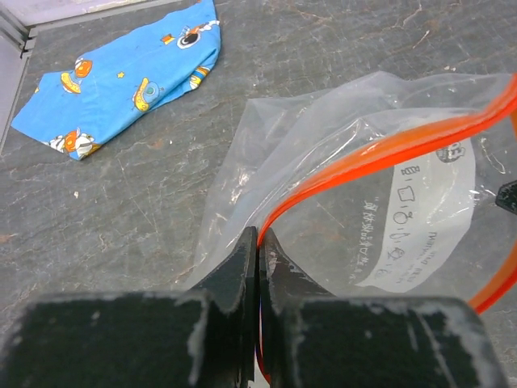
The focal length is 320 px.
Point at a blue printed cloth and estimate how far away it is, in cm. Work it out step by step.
Position in the image: (83, 105)
Opposite edges: (27, 134), (219, 35)
Span in pixels = √((219 - 27)² + (134 - 35)²) = 216 px
Physical span ≈ 32.1 cm
Depth = focal length × physical span / span in pixels = 320 × 32.1 / 216 = 47.6 cm
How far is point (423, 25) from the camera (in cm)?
39.9
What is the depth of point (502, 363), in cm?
26.4
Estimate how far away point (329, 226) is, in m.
0.331
